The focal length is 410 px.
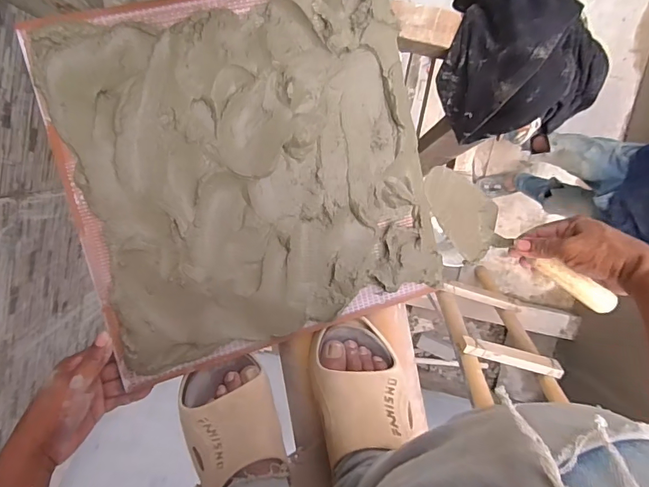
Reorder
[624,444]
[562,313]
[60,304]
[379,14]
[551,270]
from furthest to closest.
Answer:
[562,313] > [60,304] > [551,270] > [379,14] > [624,444]

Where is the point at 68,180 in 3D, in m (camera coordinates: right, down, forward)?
(-0.261, -0.063, 0.377)

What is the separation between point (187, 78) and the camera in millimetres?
401

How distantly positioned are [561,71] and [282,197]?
408 millimetres

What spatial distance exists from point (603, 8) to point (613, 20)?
0.08m

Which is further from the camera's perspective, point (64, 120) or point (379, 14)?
point (379, 14)

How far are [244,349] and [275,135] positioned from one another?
0.807 ft

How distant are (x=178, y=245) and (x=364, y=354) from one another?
25.1 centimetres

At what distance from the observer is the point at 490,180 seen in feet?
6.88

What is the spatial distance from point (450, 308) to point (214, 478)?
1497mm

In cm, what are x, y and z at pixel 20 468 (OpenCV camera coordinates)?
(-27.1, 20.0, 34.5)

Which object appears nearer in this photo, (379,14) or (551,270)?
(379,14)

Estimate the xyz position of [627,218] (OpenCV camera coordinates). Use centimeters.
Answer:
(83.6, -8.1, 131.4)

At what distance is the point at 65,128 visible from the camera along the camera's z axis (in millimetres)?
368

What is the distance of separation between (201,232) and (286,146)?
0.13 metres

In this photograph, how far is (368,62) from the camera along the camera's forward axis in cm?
46.8

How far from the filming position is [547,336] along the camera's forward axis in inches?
89.54

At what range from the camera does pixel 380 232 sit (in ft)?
1.67

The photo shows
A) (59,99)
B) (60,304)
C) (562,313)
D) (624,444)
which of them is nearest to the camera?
(624,444)

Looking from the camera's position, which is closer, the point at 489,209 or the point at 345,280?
the point at 345,280

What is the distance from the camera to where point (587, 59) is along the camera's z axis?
602mm

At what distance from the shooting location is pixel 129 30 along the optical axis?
1.232 feet

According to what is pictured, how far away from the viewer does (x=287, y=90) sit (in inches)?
16.97
